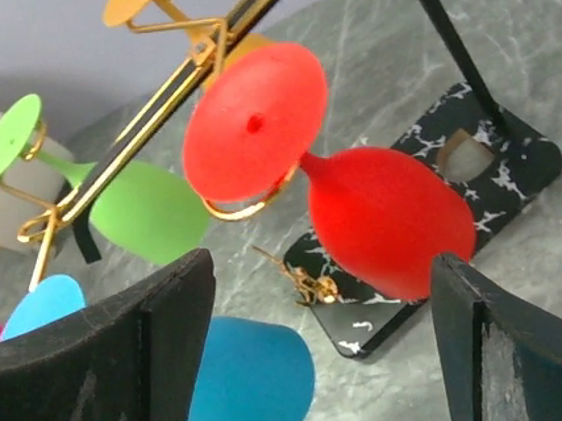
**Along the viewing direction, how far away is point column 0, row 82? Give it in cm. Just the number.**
85

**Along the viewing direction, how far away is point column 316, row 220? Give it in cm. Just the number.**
28

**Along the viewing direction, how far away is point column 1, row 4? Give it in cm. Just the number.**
72

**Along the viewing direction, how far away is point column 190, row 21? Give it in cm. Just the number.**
38

